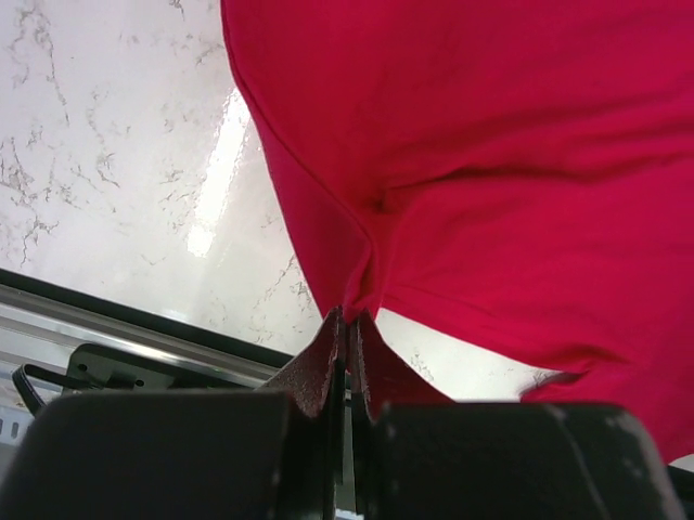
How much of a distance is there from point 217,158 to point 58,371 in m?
0.206

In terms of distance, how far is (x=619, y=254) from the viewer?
0.307 metres

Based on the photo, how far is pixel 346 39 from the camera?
0.239 m

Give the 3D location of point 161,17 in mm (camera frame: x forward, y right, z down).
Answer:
(228, -104, -132)

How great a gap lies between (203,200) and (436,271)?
6.44 inches

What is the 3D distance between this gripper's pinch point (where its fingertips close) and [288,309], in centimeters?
16.7

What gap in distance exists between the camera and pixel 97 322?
303 millimetres

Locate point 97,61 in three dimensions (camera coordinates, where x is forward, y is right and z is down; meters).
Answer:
(0.234, -0.143, -0.112)

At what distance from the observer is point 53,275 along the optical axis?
284mm

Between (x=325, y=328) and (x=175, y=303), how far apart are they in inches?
8.62

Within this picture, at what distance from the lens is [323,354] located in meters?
0.097

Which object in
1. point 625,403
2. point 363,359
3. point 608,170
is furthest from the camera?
point 625,403

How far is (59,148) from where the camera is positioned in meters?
0.251

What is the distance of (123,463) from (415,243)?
26.5 cm

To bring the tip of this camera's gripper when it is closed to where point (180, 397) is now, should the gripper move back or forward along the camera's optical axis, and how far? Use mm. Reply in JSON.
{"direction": "back", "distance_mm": 115}

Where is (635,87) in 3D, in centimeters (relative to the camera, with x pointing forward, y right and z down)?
(26.1, 17.6, -10.9)

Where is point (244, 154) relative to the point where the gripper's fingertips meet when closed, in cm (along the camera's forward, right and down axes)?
(11.2, -6.5, -8.5)

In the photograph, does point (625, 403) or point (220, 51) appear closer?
point (220, 51)

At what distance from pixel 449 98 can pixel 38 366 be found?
0.319 meters

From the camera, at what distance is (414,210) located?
0.906 ft

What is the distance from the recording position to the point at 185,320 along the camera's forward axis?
1.006 feet

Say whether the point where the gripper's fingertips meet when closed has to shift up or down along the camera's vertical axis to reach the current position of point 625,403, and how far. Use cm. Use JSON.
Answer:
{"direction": "down", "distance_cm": 10.6}

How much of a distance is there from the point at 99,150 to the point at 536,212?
11.09 inches

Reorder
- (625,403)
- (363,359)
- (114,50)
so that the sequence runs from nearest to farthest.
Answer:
(363,359)
(114,50)
(625,403)

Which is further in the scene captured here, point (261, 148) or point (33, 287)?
point (33, 287)

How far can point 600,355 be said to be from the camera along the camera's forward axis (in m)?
0.343

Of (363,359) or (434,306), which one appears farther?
(434,306)
